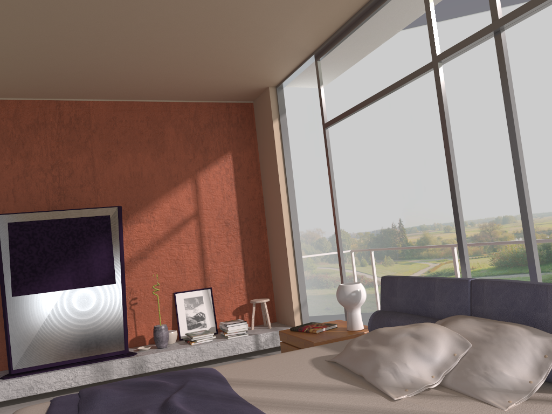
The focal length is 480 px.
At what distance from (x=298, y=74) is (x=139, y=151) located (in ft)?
6.82

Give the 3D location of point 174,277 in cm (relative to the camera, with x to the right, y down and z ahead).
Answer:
(-121, 84, 568)

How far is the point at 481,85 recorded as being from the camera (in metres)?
20.9

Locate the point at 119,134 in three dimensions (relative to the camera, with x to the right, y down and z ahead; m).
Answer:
(-1.85, -0.85, 5.63)

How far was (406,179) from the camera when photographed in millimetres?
21669

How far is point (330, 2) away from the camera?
3.88 meters

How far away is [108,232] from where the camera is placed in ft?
16.7

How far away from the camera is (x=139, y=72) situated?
4909 mm

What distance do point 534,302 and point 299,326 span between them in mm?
1940

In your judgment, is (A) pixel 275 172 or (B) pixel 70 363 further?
(A) pixel 275 172

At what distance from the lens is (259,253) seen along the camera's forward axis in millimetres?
6120

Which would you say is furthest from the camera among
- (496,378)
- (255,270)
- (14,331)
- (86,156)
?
(255,270)

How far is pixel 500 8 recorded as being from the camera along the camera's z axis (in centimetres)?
285

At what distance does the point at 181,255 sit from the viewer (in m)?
5.75

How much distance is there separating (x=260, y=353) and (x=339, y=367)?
3.22 metres

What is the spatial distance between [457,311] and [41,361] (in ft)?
12.9

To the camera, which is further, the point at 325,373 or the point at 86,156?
the point at 86,156

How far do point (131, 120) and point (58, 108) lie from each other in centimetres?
80

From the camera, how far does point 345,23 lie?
4280mm

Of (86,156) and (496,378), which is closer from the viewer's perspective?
(496,378)

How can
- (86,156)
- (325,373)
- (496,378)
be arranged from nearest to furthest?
(496,378) < (325,373) < (86,156)

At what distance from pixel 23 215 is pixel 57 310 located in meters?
1.02

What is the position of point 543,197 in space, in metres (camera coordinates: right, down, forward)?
(11.19, -0.42, 19.98)
